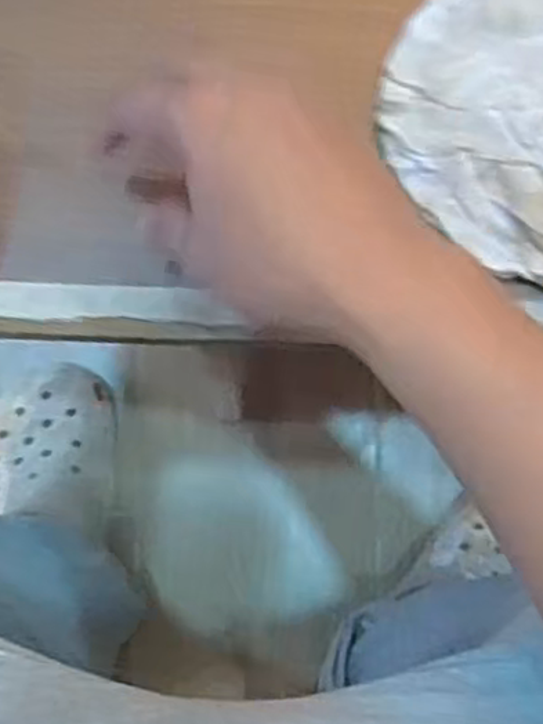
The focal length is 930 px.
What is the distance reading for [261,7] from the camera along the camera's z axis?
0.525 metres

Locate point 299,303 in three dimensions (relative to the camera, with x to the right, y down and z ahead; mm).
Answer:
(10, -21, 334)

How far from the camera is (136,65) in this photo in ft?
1.636

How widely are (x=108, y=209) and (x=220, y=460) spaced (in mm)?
357

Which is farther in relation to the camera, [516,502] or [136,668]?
[136,668]

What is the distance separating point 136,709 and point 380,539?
44.8cm

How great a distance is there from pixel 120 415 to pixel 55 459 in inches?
3.31

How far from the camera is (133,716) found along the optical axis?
34.7cm

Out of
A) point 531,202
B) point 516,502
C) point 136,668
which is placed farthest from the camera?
point 136,668

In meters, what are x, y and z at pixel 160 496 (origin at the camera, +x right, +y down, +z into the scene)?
(-0.094, 0.115, 0.787)

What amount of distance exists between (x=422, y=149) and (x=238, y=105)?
0.144 meters

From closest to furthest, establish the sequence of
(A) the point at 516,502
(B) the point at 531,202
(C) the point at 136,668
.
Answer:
1. (A) the point at 516,502
2. (B) the point at 531,202
3. (C) the point at 136,668

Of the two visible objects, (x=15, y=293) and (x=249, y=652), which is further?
(x=249, y=652)

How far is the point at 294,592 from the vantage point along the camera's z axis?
772 mm

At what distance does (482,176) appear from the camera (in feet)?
1.498

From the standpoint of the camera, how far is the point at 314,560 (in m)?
0.774

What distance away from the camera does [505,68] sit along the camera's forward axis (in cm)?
46.2

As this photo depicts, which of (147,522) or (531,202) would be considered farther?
(147,522)

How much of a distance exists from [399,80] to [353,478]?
16.07 inches

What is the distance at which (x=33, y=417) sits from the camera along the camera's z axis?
0.743m

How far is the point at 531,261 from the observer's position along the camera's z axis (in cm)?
45.3

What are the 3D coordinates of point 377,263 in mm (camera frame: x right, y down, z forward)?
(37, -34, 321)

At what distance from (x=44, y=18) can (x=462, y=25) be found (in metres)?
0.210
